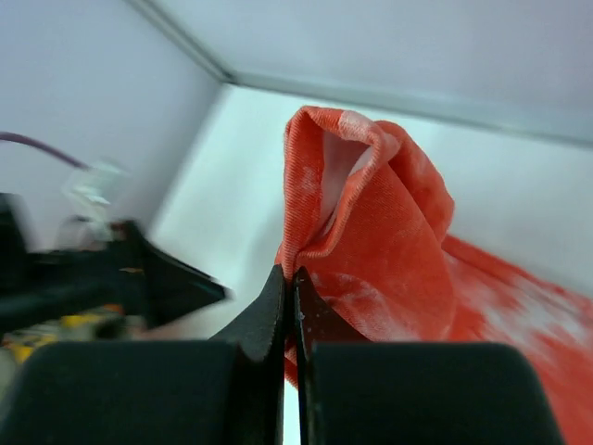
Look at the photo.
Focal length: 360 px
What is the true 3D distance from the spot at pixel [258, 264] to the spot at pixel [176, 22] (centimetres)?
44.1 cm
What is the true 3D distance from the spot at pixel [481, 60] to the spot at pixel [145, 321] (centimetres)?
40.3 cm
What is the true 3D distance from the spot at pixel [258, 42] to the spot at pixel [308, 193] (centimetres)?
49.7 cm
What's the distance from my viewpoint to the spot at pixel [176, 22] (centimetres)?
61.5 cm
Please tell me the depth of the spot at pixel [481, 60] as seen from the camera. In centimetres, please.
35.5 cm
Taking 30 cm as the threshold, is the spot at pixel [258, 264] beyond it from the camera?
yes
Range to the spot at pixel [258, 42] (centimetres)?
54.7 cm
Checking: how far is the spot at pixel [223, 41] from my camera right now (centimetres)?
60.2 cm
